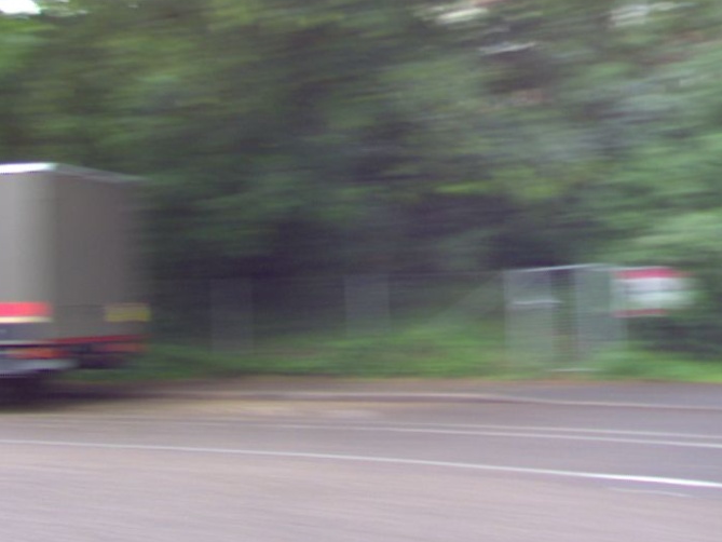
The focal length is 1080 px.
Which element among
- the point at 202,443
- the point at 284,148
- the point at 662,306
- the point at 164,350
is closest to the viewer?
the point at 202,443

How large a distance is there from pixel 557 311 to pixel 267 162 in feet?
18.8

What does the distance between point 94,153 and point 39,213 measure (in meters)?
6.01

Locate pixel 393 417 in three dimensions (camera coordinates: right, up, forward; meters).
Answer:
(0.41, -1.69, 12.91)

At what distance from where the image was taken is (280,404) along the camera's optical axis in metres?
15.0

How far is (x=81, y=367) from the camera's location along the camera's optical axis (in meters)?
15.3

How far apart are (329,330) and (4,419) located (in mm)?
5349

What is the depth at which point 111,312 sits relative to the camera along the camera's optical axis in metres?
15.5

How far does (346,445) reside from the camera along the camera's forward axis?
34.3ft

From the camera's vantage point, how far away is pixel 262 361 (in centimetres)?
1796

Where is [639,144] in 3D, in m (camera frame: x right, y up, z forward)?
(4.75, 2.12, 17.93)

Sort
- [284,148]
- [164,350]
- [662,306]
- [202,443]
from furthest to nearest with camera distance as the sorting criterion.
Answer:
1. [164,350]
2. [284,148]
3. [662,306]
4. [202,443]

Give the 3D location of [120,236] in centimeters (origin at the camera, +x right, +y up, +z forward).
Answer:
(-321, 46, 1574)

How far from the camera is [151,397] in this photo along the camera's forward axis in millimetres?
16345

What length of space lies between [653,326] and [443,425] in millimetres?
5214

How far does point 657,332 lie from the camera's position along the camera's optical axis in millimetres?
15009

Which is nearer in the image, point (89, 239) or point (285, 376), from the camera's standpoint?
point (89, 239)

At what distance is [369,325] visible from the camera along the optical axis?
18486 millimetres

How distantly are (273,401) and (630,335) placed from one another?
5089 millimetres

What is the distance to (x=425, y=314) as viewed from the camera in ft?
58.5

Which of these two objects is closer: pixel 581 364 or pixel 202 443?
pixel 202 443

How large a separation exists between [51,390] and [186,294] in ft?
12.2

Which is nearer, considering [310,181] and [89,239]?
[89,239]
